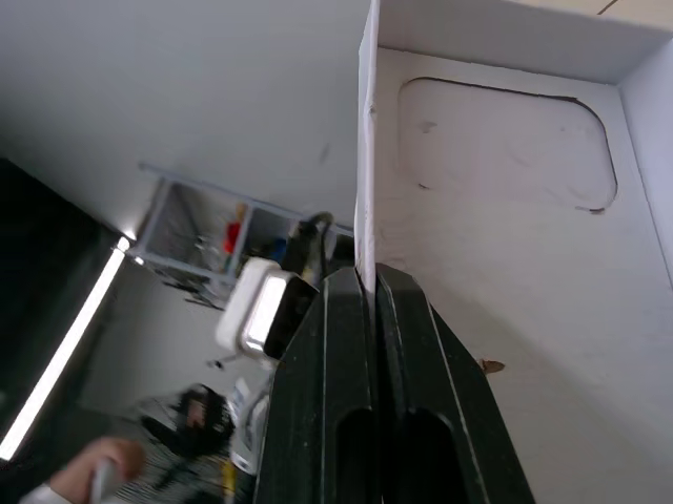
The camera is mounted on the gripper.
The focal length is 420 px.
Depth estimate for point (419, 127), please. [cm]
The distance between the lens and point (419, 127) is 14.2 cm.

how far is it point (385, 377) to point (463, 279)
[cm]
distance from point (385, 377) to point (463, 279) is roughly 6.4 cm

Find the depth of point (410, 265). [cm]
From the lens, point (410, 265) is about 11.9 cm away.

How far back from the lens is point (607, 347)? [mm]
Seen from the camera, point (607, 347) lies at a depth of 119 mm.

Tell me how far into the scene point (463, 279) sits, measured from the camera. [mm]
Measured from the camera, point (463, 279) is 120 mm away.

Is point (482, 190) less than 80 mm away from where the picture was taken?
No.

